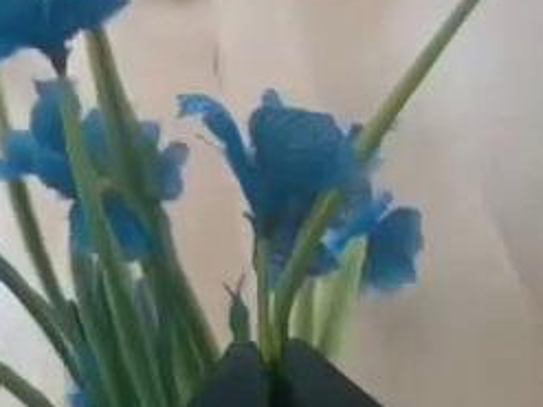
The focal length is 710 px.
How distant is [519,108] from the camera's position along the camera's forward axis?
29.5cm

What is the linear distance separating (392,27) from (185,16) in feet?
0.466

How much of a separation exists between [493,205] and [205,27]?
224 mm

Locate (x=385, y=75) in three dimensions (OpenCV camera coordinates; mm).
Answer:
(51, -58, 337)

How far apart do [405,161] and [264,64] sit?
11.4 cm

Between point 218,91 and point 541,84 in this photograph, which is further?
point 218,91

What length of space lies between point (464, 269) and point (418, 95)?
0.317 feet

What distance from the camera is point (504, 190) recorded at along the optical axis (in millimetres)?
270

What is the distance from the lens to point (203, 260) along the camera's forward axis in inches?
11.83

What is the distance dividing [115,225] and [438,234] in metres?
0.158

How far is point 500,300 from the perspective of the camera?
0.241m

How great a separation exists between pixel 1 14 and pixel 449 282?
0.580 ft

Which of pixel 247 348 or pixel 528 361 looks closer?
pixel 247 348

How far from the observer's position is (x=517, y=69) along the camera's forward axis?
309 millimetres

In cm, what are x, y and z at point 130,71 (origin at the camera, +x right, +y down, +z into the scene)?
(-8.5, -7.8, 42.5)

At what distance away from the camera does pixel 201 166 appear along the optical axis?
1.124 feet

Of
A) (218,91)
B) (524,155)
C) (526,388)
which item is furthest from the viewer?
(218,91)

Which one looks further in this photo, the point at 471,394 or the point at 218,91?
the point at 218,91

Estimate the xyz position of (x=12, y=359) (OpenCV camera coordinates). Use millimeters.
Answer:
(-115, 69, 302)

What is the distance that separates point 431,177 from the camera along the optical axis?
28.7 cm

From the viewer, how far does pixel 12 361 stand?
0.988ft

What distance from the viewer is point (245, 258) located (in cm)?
29.1

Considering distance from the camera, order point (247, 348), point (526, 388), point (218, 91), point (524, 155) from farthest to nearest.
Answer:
point (218, 91) > point (524, 155) > point (526, 388) > point (247, 348)
